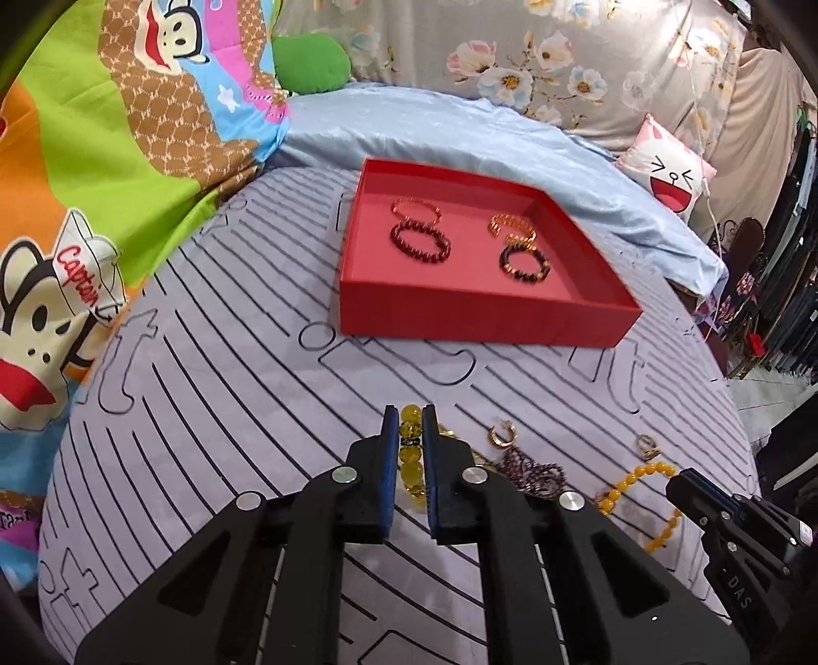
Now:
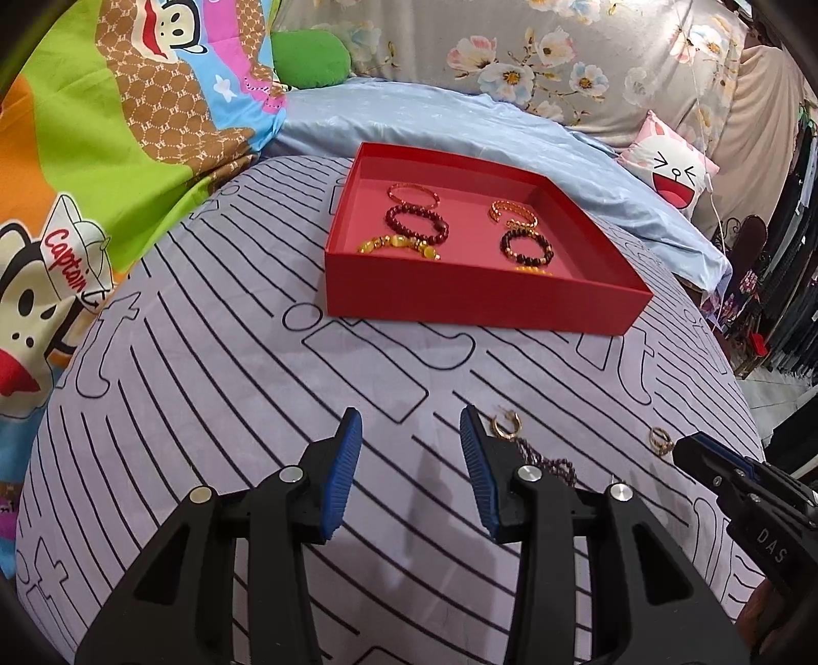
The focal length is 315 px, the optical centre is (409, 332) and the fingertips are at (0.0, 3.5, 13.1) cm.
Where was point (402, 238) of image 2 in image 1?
[407, 257]
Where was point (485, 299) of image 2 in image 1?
[485, 316]
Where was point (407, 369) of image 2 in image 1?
[414, 385]
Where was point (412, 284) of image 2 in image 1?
[418, 306]
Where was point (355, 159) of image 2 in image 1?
[360, 174]
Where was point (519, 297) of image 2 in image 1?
[515, 317]
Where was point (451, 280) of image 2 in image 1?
[453, 303]
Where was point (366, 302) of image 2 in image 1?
[376, 321]
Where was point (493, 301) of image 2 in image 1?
[492, 318]
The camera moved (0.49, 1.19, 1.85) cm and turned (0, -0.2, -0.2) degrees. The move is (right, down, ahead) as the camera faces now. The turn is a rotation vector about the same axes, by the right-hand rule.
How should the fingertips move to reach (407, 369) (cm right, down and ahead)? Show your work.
Same point in image 1: (414, 385)
Lens distortion: small
Corrected for the turn = (414, 385) rotated by (0, 0.2, 0.2) degrees = (415, 385)
Shift in y = 385 - 369 = 16 px
Pixels from centre = 385 - 332 = 53 px
Depth = (focal length · move down - pixels from centre · move ahead) / shift = (315 · 1.19 - 53 · 1.85) / 16 = (374.85 - 98.05) / 16 = 276.8 / 16 = 17.3 cm
Right of the camera = (x - centre x) · depth / focal length = (407 - 409) · 17.3 / 315 = -0.1 cm
Down from the camera = (y - centre y) · depth / focal length = (369 - 332) · 17.3 / 315 = 2.0 cm
From the fingertips = (right, down, depth) - fingertips = (-0.1, 2.0, 17.3) - (0.0, 3.5, 13.1) = (-0.1, -1.5, 4.2) cm
Between the fingers? no
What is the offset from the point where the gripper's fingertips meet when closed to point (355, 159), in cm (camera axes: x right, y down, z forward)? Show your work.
Same point in image 1: (360, 174)
Lens distortion: too large to triangulate
Depth ≈ 26.6 cm
Right of the camera ≈ -5.2 cm
Down from the camera ≈ -16.5 cm
From the fingertips = (right, down, depth) - fingertips = (-5.2, -16.5, 26.6) - (0.0, 3.5, 13.1) = (-5.2, -20.0, 13.5) cm
Between the fingers? no
